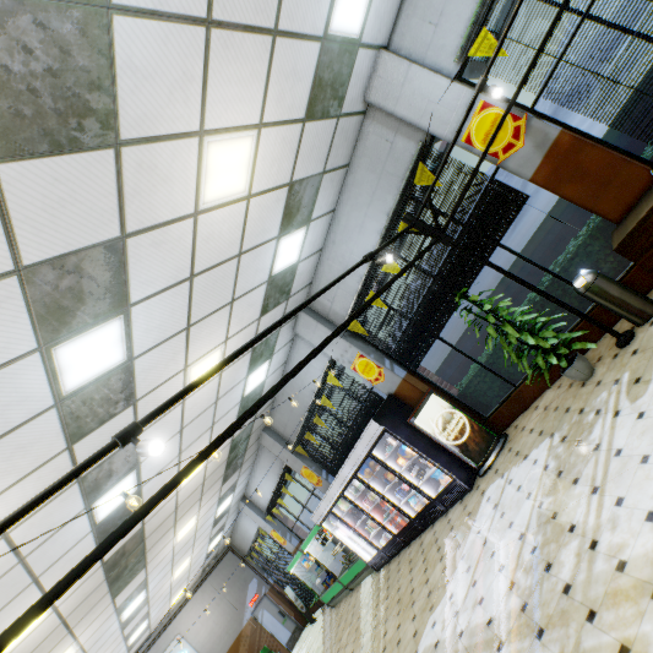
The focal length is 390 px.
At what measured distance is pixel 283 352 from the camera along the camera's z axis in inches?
384

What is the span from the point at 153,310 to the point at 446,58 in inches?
206

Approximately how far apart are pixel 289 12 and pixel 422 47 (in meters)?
2.54

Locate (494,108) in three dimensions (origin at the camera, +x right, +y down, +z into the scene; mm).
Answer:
(2265, -2933, 5183)

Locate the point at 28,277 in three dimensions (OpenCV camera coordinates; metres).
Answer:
(-2.38, -0.39, 3.22)

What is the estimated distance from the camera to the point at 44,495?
2.09m

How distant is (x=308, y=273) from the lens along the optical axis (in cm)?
819

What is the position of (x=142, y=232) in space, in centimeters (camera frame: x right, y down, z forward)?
(-181, -93, 392)

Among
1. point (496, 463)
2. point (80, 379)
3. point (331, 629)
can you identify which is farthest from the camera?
point (331, 629)

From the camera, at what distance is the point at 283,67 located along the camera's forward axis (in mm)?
4245

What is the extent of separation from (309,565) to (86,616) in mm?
7588

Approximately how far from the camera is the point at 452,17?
5.18 metres

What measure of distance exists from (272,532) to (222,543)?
12.6 ft

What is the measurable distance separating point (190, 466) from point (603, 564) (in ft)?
10.9

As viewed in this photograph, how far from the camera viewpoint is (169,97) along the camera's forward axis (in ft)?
11.0

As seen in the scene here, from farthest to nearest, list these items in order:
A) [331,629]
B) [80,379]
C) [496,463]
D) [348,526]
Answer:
[331,629], [348,526], [496,463], [80,379]

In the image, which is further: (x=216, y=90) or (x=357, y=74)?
(x=357, y=74)

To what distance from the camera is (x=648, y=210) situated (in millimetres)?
4156

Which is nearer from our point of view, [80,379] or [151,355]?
[80,379]

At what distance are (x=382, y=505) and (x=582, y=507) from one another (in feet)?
20.0

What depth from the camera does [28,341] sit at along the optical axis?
11.7 feet

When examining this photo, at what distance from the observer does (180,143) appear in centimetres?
370

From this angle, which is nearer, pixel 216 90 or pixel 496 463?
pixel 216 90
